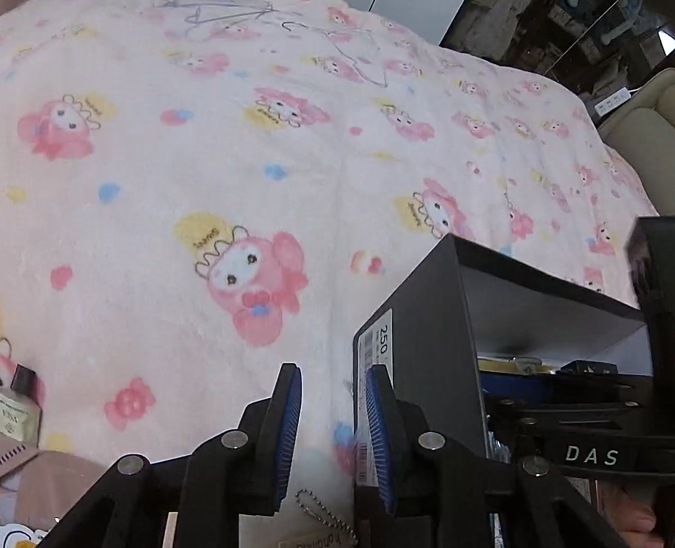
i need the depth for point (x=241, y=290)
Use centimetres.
21.0 centimetres.
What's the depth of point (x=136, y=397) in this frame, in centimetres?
15.2 centimetres.
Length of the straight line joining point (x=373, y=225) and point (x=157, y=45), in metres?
0.402 metres.
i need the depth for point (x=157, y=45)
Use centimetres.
36.1 centimetres.
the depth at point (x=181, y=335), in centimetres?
18.1 centimetres.
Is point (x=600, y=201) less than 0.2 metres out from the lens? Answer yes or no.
No.
